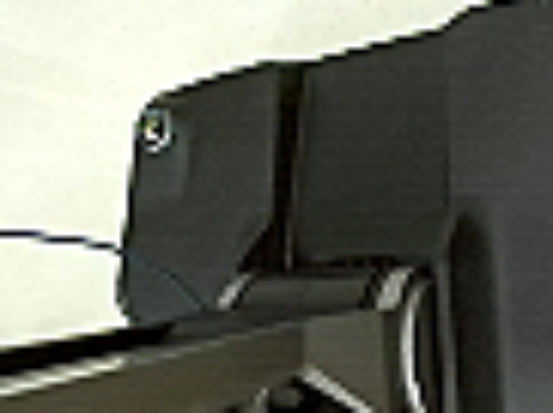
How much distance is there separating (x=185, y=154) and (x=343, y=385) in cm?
39.6

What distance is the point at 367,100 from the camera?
0.575 m

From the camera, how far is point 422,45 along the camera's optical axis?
1.795ft

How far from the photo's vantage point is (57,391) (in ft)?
0.650

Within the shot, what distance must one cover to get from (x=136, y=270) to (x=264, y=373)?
1.381ft

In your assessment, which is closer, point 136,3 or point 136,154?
point 136,154

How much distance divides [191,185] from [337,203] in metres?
0.184

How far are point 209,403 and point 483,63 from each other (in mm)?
360

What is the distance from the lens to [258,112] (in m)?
0.612

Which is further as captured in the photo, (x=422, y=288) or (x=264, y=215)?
(x=264, y=215)

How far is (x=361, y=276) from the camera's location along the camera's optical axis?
41.6 centimetres

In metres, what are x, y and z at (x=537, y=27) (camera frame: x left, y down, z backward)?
(-0.219, -0.151, -0.429)

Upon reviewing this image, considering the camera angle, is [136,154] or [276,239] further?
[136,154]

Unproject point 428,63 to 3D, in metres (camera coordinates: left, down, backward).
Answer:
(-0.154, -0.145, -0.537)

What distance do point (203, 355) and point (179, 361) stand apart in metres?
0.011

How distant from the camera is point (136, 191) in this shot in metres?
0.704

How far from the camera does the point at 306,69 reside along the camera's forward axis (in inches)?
24.84

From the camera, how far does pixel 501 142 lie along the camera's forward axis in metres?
0.433

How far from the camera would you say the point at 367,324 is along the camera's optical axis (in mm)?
366

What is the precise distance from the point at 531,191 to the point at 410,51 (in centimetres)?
21.7

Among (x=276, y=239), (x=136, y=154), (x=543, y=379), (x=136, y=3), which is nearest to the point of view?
(x=543, y=379)

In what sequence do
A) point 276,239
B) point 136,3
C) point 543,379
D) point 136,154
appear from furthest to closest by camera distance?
point 136,3 → point 136,154 → point 276,239 → point 543,379

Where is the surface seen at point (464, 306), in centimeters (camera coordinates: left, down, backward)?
(-15.0, 8.1, -42.4)
